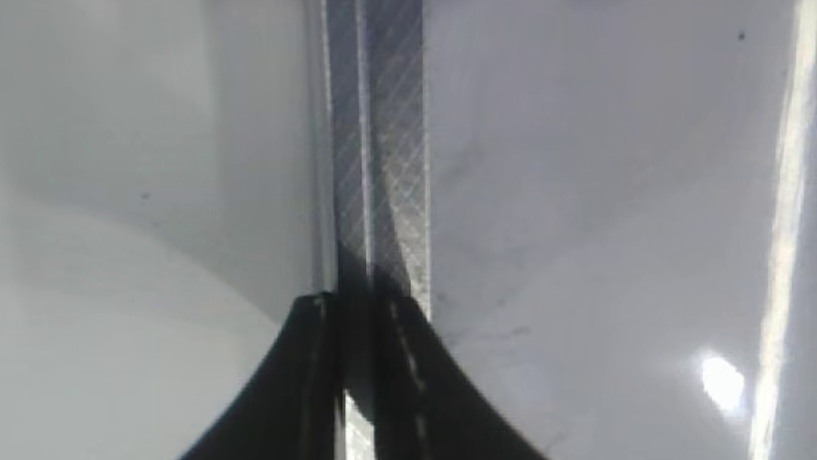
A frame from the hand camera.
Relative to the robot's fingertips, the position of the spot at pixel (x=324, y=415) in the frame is lower.
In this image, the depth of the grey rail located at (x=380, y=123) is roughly 10.7 centimeters.
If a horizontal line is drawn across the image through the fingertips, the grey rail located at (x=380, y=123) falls above it.
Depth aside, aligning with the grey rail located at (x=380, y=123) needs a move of 0.3 centimeters to the right and 3.9 centimeters up.
